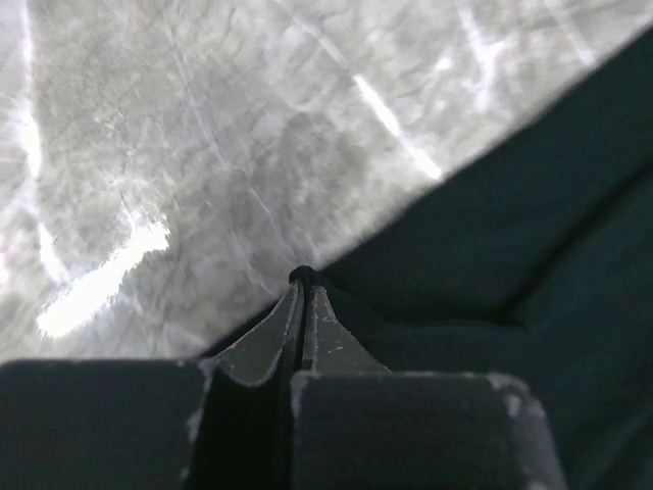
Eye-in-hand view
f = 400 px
Estimate the distance between the camera and the shirt @ (531, 255). Give it in centimeters. Leave out the unit. Answer: 20.6
If you measured straight from the shirt @ (531, 255) to the bare table @ (204, 153) with a ruler, what would you get? Give it in centimeters. Leave out the unit. Answer: 16.7
Say how far the spot at (644, 178) is from the spot at (393, 257). Give it in centimeters. Leave out the unit. Answer: 15.5
Estimate, in the real 3D scene, the distance from the spot at (480, 124) to the spot at (495, 91). Give it in centimeters. Leave out the unit. Answer: 1.8
Guess how far the bare table @ (204, 153) is from the lens. Give it in centimeters. Leave out the unit. Answer: 15.6
